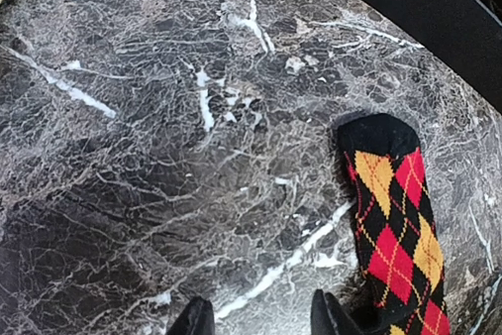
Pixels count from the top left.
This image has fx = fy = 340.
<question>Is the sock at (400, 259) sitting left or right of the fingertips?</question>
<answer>Right.</answer>
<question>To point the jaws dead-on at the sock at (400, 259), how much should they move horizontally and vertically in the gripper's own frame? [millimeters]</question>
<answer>93 mm right, then 72 mm down.</answer>
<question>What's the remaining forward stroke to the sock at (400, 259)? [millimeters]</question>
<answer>85 mm.</answer>
